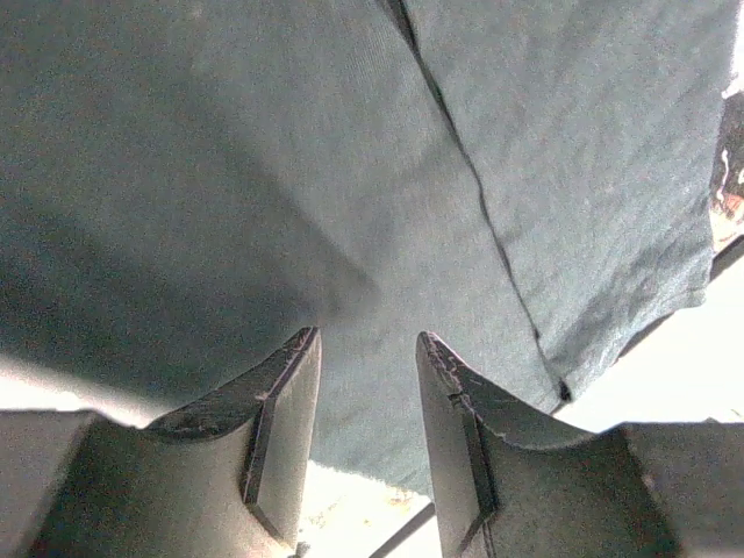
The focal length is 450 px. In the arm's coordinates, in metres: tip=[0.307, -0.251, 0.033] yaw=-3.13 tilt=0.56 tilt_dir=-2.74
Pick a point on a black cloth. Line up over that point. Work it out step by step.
Black cloth: pixel (234, 173)
Going straight down, the gripper lands at: (342, 310)
Gap right in the image ~ -0.029 m
Gap up in the image ~ 0.058 m
Image right, in the arm's axes = (cos(yaw), sin(yaw)) = (cos(-3.13), sin(-3.13)) = (-1.000, -0.012)
Image up, in the arm's axes = (-sin(yaw), cos(yaw)) = (0.012, -1.000)
Move = gap right * image right + gap up * image up = -0.029 * (-1.000, -0.012) + 0.058 * (0.012, -1.000) = (0.030, -0.058) m
New position = tip + move = (0.307, -0.251) + (0.030, -0.058) = (0.337, -0.309) m
Length of the move = sqrt(0.030**2 + (-0.058)**2) = 0.065 m
Lined up before moving (within 0.02 m)? 0.065 >= 0.02, so no
